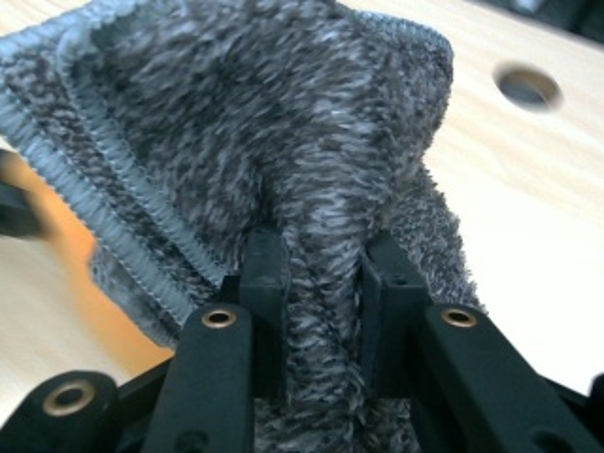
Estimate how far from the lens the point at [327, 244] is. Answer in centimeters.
8.7 cm
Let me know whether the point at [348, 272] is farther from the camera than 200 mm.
nope
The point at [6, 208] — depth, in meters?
0.140 m
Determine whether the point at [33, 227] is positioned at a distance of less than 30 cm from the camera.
yep
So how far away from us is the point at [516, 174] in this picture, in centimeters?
29.0 cm
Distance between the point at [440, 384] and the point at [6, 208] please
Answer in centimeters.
15.1 cm
